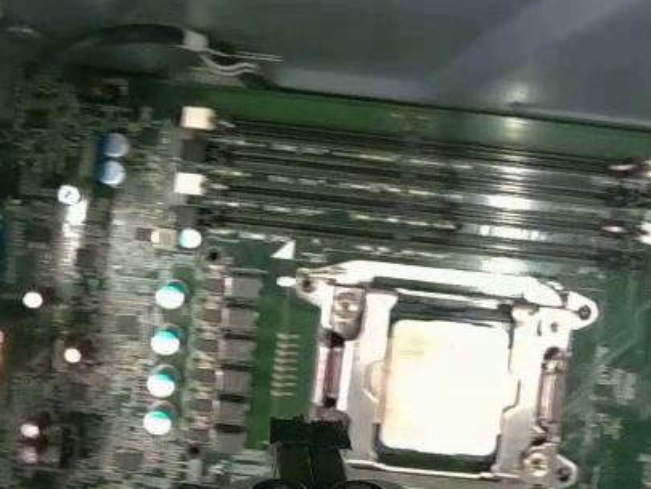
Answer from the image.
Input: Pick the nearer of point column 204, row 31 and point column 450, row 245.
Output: Point column 204, row 31.
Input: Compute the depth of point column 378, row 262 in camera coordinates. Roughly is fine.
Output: Approximately 22 centimeters.
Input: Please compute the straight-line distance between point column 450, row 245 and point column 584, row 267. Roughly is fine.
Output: Approximately 5 centimeters.
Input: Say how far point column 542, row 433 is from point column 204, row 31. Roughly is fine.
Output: Approximately 17 centimeters.
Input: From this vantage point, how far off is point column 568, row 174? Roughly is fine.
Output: Approximately 22 centimeters.
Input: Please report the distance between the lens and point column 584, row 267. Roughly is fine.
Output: Approximately 23 centimeters.
